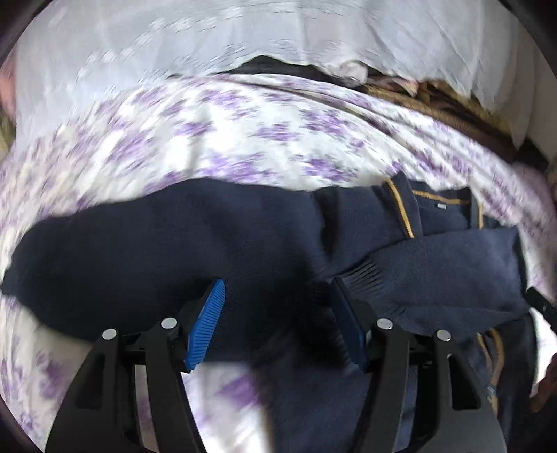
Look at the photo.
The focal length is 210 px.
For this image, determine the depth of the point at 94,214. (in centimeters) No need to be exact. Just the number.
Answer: 13
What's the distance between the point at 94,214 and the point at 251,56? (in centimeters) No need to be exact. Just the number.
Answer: 47
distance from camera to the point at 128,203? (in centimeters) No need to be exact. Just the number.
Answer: 14
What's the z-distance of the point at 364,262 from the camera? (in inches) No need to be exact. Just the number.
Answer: 5
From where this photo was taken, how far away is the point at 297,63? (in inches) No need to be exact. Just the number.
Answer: 15
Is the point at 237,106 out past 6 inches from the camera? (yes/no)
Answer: yes
